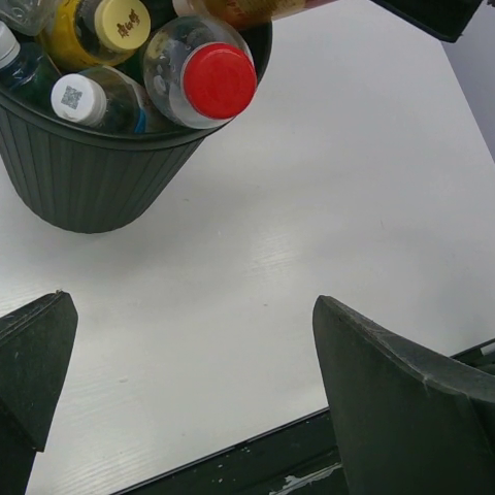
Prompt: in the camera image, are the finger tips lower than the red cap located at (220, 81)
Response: yes

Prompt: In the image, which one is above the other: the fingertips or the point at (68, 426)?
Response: the fingertips

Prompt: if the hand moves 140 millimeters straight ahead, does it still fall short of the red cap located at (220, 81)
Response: no

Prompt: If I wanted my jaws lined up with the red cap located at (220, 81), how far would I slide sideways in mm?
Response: 10 millimeters right

